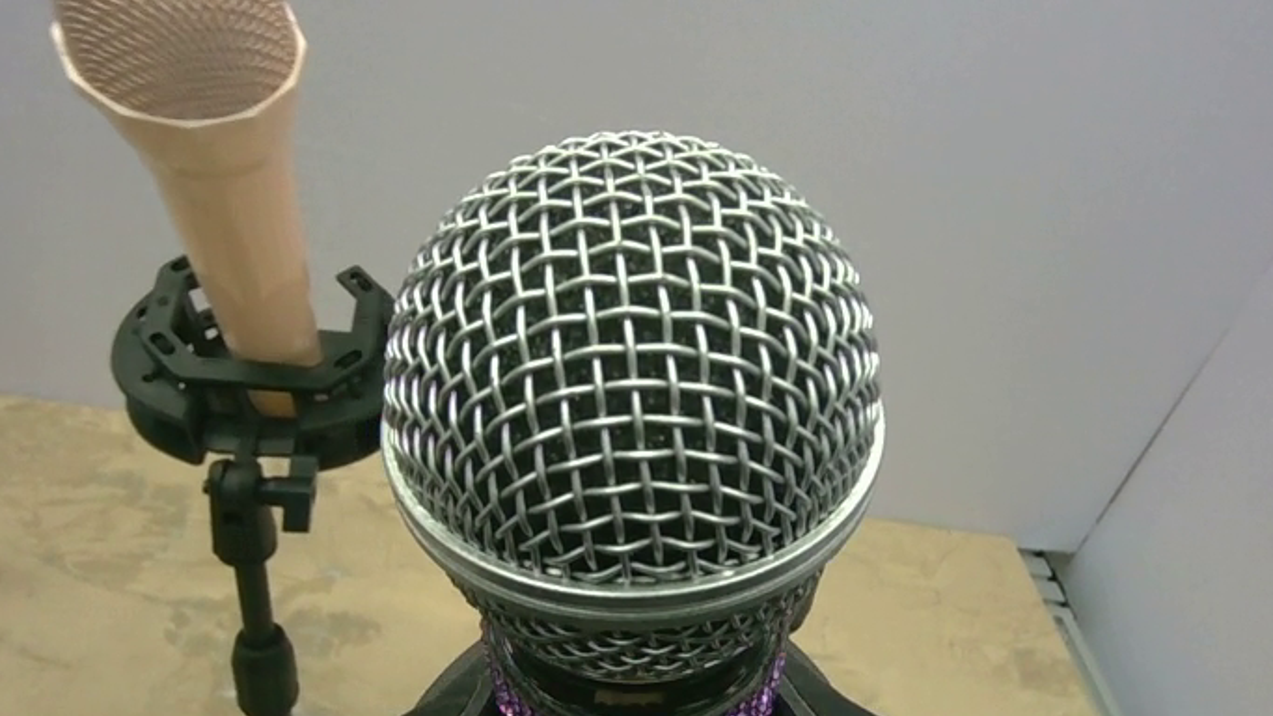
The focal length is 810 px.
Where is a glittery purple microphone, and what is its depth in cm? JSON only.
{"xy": [634, 414], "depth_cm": 6.6}
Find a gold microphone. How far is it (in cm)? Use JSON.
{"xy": [185, 62], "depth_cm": 17.3}
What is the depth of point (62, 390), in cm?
63.5
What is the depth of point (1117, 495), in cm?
68.3
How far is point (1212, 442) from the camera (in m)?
0.58
